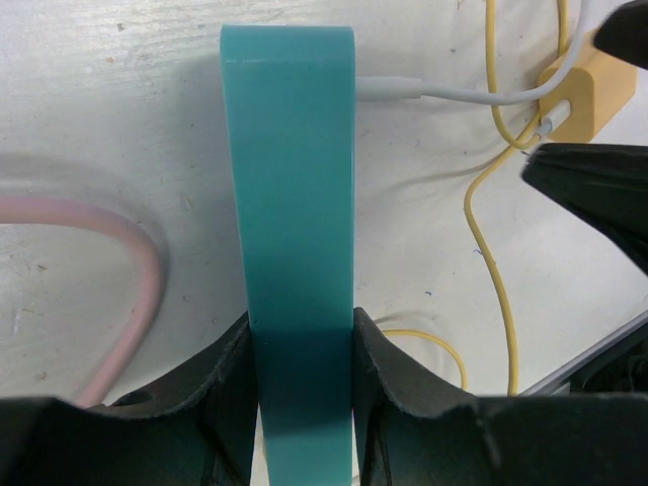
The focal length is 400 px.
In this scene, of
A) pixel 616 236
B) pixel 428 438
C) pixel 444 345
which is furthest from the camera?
pixel 444 345

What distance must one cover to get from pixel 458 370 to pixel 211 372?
20.7cm

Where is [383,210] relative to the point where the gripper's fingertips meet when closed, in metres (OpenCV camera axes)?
(0.033, -0.041, 0.037)

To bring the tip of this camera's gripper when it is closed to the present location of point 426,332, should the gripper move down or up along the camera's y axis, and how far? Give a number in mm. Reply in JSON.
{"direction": "down", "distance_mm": 25}

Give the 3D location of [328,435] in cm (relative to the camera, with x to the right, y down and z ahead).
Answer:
(-0.1, 6.6, 13.7)

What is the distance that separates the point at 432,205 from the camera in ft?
0.655

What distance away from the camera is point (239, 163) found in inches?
3.78

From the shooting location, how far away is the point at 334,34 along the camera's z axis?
0.089 meters

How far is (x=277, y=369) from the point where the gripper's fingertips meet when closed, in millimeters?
31

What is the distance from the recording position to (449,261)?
218 millimetres

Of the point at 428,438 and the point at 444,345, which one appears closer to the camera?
the point at 428,438

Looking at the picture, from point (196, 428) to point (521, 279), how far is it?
9.59 inches

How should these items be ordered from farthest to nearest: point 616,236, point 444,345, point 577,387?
point 577,387 → point 444,345 → point 616,236

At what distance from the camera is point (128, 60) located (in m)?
0.120

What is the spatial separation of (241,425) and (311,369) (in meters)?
0.030

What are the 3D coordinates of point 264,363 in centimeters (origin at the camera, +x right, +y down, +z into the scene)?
(-2.0, 3.6, 12.0)

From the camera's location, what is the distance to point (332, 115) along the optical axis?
93mm

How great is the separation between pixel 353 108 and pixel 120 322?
0.113m

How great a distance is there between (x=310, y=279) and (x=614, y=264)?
12.29 inches

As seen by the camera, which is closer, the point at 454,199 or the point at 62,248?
the point at 62,248

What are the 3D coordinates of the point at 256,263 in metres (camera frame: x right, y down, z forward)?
(-0.020, 0.005, 0.107)

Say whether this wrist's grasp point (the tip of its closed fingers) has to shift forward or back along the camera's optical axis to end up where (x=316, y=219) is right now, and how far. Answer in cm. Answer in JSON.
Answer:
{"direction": "back", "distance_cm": 4.5}

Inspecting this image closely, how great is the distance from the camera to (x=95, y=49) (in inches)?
4.54

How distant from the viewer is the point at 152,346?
151 mm

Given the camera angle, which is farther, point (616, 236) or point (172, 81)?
point (172, 81)

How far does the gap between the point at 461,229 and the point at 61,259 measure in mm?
182

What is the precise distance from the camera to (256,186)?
98 mm
